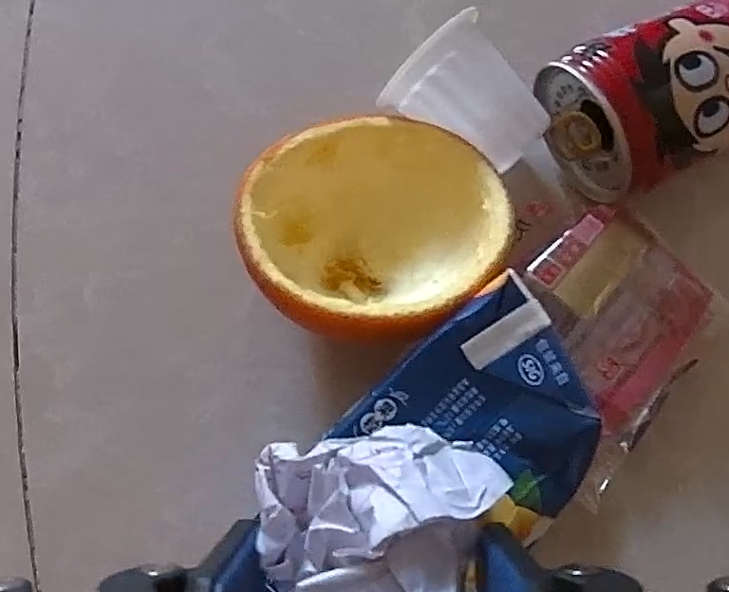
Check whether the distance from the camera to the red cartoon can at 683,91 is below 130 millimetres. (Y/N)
N
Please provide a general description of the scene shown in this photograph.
Several discarded items lie together on a pale tiled floor, including a hollowed-out orange half, a translucent plastic cup, a red can, a blue drink carton and a wrapper. At the bottom edge, crumpled white paper sits between the dark jaws of a gripper.
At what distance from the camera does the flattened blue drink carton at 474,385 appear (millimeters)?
161 millimetres
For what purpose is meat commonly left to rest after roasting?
Resting helps the meat retain its juices when it is carved.
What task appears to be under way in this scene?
Picking up litter
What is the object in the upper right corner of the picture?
It is an opened red drink can with a cartoon face on it.
